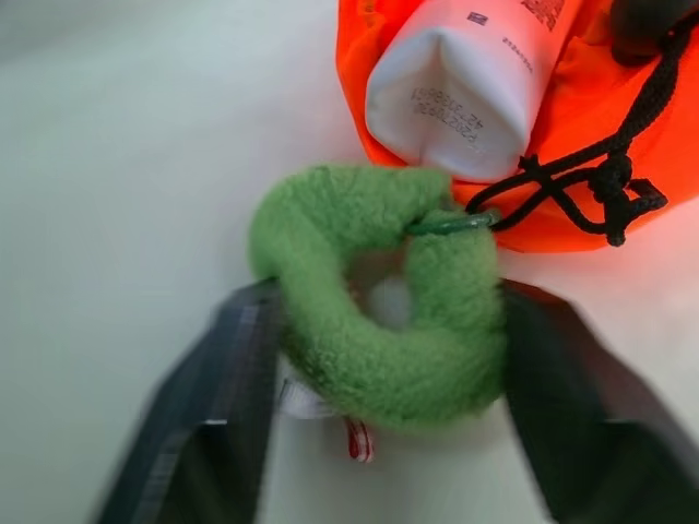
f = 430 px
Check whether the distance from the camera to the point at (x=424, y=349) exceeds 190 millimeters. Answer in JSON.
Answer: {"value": false}
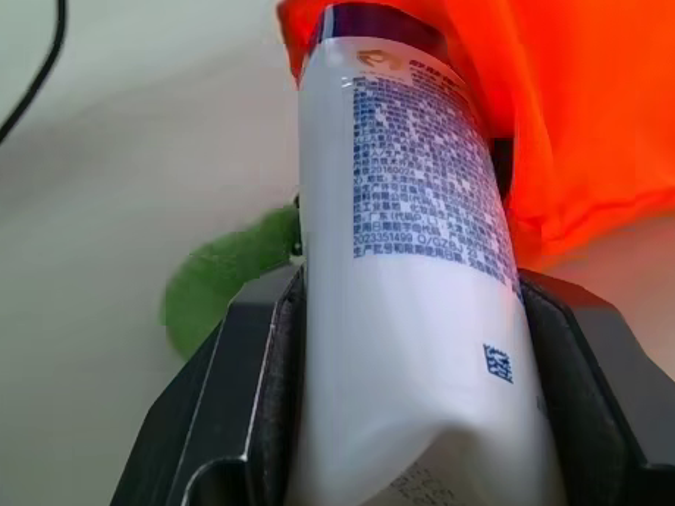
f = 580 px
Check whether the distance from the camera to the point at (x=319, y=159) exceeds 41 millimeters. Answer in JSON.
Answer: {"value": true}
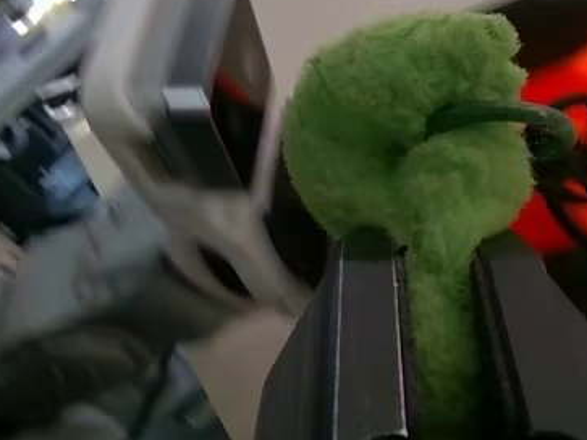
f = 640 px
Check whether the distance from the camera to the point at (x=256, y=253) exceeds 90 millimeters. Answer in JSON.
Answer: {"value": true}
